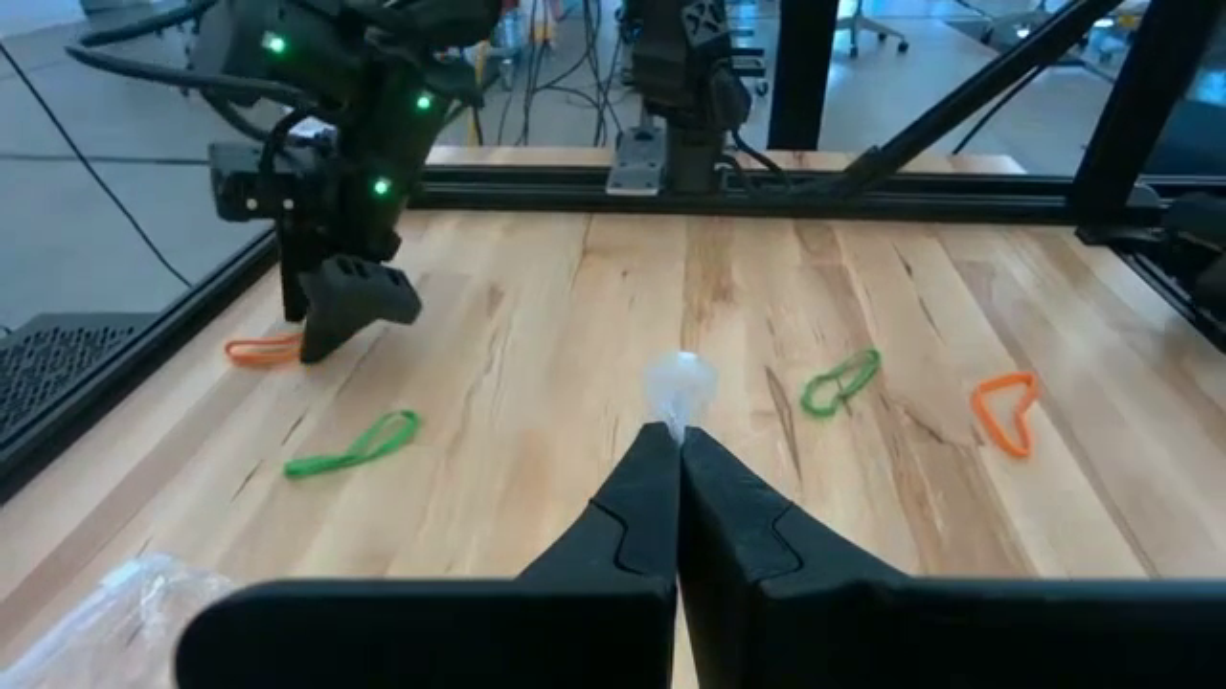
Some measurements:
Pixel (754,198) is 1.7 centimeters above the tabletop.
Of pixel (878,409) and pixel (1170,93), pixel (878,409) is lower.
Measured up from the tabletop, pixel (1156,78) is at 12.9 centimeters.
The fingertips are 18.2 centimeters off the tabletop.
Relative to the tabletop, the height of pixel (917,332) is 0.0 centimeters.
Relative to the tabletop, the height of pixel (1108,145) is 7.4 centimeters.
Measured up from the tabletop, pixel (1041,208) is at 1.5 centimeters.
